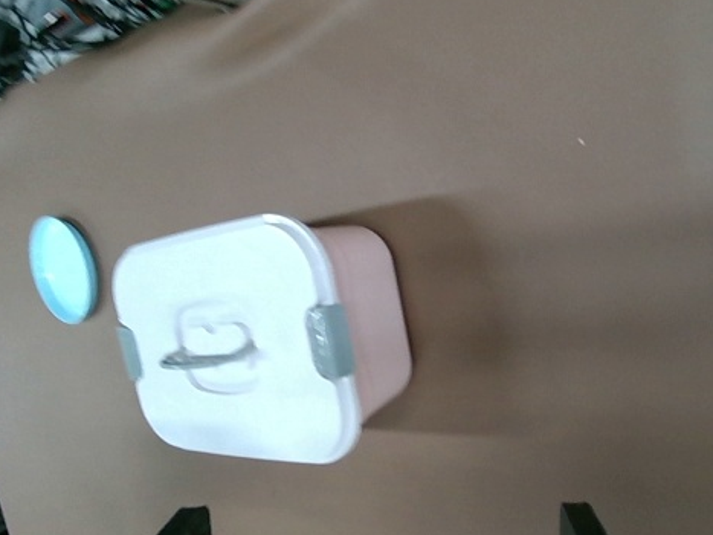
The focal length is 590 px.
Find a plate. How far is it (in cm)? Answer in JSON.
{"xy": [60, 252], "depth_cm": 101.1}
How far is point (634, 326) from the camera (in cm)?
52.3
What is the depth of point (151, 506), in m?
1.043
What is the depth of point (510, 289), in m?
0.580
